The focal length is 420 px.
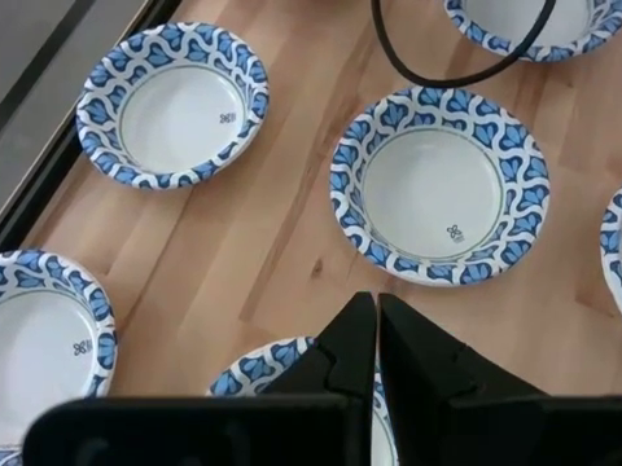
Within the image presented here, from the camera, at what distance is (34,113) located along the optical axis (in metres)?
1.67

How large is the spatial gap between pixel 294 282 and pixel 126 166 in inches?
7.31

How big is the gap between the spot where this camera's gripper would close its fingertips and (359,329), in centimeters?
2.9

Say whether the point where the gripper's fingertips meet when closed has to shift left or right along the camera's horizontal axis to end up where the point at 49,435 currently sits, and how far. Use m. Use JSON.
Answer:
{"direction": "left", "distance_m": 0.039}

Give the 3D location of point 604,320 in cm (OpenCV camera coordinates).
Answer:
(24.7, 7.4, 33.5)

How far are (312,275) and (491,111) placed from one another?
0.21 meters

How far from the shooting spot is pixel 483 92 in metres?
0.42

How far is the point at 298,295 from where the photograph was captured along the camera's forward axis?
371 mm

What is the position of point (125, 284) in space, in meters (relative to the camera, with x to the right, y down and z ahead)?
(-0.169, 0.047, 0.392)

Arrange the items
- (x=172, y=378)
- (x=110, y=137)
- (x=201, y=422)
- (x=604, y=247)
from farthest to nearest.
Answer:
1. (x=110, y=137)
2. (x=172, y=378)
3. (x=604, y=247)
4. (x=201, y=422)

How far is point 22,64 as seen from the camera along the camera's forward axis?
1744 millimetres

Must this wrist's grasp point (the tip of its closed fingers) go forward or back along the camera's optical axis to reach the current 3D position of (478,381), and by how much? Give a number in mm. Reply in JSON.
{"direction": "back", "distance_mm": 49}

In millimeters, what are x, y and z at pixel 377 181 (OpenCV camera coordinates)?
(62, -47, 385)

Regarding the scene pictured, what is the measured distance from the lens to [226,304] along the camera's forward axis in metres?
0.38

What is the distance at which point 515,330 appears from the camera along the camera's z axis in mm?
341

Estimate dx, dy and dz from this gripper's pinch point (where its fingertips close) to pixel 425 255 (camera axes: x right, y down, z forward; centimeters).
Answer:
(8.3, 0.0, 25.2)

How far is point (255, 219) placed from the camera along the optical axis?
0.40 meters

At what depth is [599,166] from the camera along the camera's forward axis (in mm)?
378

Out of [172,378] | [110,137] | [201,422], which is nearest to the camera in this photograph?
[201,422]

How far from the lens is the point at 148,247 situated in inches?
15.80

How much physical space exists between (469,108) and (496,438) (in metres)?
0.37

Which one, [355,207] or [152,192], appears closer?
[355,207]

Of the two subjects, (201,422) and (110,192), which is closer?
(201,422)

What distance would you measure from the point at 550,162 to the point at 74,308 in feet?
1.50

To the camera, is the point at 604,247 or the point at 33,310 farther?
the point at 33,310

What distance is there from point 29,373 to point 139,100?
0.28 meters

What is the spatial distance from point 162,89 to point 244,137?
13.8cm
